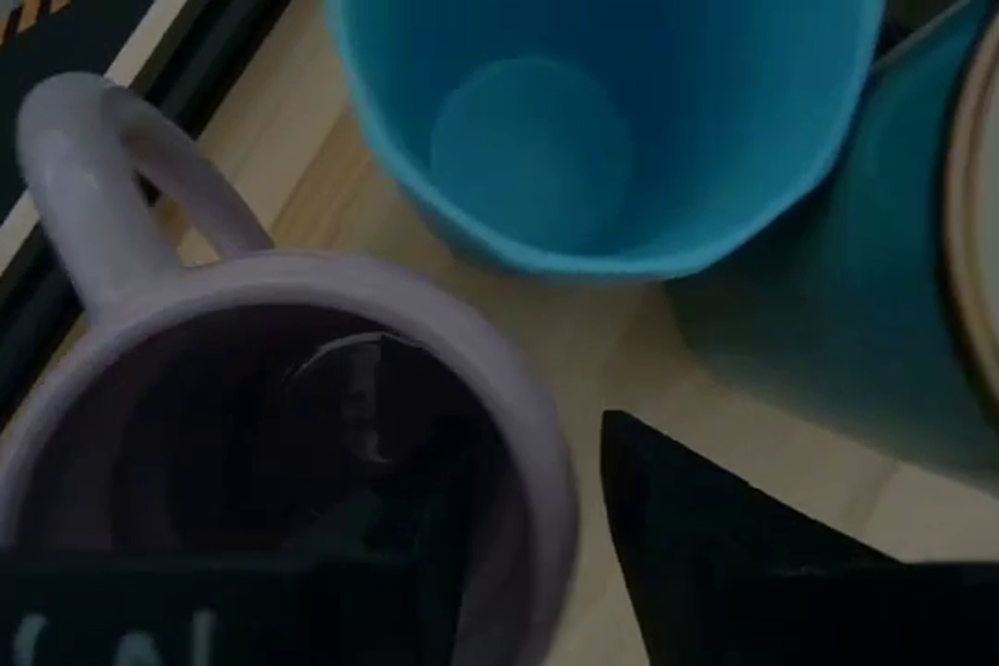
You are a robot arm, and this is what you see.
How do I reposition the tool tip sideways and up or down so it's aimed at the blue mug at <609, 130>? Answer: 2.4 cm to the right / 5.3 cm up
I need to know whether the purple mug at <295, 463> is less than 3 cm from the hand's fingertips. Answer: No
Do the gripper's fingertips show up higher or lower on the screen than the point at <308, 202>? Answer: Lower
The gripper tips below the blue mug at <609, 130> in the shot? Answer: Yes
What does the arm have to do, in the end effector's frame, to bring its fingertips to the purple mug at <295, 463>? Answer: 5.8 cm to the left / 2.3 cm down / 3.0 cm forward
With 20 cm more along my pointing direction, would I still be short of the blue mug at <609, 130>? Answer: No
